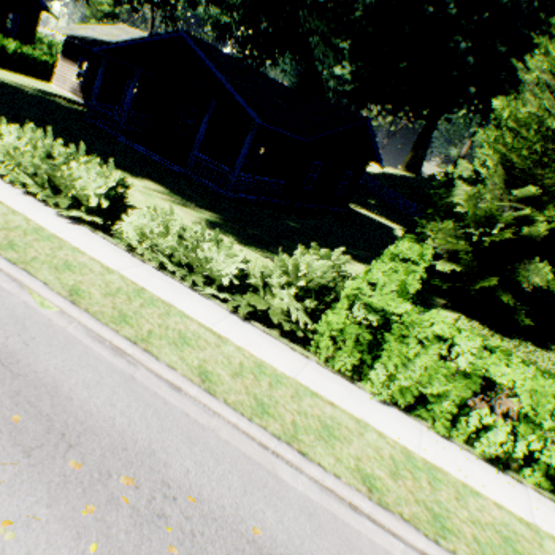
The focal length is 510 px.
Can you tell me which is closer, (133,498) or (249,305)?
(133,498)

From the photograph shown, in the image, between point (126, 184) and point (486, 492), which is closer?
point (486, 492)

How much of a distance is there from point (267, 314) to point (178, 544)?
20.3ft

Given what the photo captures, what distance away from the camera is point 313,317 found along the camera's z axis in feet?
37.5

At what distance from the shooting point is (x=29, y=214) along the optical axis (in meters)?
10.4

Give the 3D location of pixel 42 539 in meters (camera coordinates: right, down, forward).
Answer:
(-2.04, 2.26, 4.13)

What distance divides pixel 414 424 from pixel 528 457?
2170 millimetres

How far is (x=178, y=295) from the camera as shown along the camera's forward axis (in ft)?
32.7

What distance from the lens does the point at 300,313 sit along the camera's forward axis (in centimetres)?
1041

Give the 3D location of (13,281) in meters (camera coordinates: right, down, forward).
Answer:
(-4.36, 0.07, 7.80)

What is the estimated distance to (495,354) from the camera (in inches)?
387

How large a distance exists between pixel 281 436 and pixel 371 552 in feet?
5.72

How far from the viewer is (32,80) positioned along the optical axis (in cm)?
3345

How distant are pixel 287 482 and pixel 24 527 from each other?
3.27m

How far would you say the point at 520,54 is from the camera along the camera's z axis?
2371 inches

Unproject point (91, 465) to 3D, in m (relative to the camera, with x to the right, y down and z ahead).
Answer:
(-1.98, 1.99, 5.14)

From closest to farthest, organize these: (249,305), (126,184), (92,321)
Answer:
(92,321) → (249,305) → (126,184)

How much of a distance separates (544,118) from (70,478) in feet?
64.2

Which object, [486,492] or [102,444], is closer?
[102,444]

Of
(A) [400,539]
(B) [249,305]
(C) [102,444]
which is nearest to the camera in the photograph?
(C) [102,444]

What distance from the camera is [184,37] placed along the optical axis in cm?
2221

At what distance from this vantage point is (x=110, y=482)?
5.06 metres

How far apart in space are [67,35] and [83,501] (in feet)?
113
